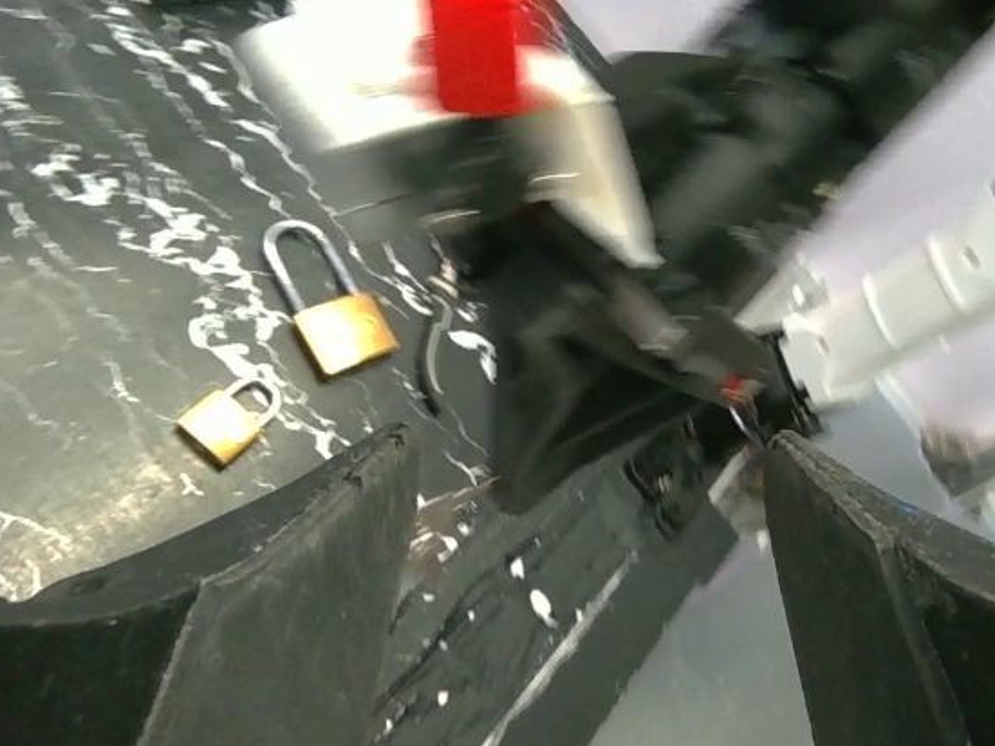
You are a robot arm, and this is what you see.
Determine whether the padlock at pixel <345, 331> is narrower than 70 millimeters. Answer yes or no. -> yes
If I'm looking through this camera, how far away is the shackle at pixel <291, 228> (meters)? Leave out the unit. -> 0.54
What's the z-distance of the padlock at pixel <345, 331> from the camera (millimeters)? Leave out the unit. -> 525
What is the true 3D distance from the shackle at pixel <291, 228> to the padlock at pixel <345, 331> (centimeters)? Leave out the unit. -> 9
